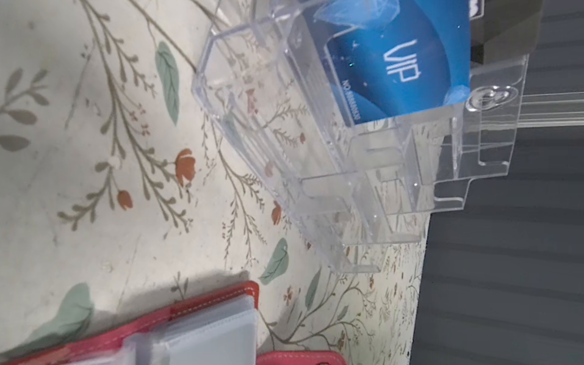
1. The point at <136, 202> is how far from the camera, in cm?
It's 12.2 cm away.
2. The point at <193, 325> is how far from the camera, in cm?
It's 13.2 cm away.
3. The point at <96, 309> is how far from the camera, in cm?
It's 10.7 cm away.
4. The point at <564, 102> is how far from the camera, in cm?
It's 78.0 cm away.
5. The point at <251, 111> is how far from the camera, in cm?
It's 18.3 cm away.
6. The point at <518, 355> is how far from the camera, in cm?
It's 69.1 cm away.
